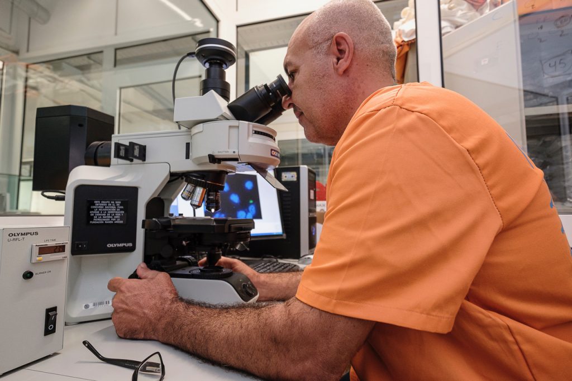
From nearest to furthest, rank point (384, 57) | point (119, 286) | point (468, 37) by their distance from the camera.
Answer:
1. point (119, 286)
2. point (384, 57)
3. point (468, 37)

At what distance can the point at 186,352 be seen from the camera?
0.61 metres

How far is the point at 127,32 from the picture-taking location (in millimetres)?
2092

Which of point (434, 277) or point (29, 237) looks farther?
point (29, 237)

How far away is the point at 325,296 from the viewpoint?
18.5 inches

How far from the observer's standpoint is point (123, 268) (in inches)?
34.0

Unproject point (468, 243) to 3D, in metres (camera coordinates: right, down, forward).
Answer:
(0.25, 0.07, 0.44)

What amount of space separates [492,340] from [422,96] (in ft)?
1.24

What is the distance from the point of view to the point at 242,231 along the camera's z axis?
0.86 meters

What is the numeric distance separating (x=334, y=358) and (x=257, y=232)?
1.20 m

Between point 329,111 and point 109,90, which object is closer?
point 329,111

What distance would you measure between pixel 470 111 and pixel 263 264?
1042mm

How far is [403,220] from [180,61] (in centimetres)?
86

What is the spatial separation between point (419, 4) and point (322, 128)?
128 cm

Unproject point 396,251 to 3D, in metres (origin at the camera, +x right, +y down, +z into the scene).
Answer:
(0.15, 0.08, 0.44)

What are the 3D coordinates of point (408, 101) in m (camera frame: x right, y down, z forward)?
(0.19, -0.14, 0.51)

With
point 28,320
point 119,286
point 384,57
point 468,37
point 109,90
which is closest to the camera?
point 28,320

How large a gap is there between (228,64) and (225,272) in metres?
0.54

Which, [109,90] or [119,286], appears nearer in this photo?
[119,286]

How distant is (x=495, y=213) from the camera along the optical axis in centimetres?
46

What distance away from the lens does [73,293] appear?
80cm

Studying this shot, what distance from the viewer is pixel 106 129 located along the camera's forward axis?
110 centimetres

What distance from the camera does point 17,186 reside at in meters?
1.29
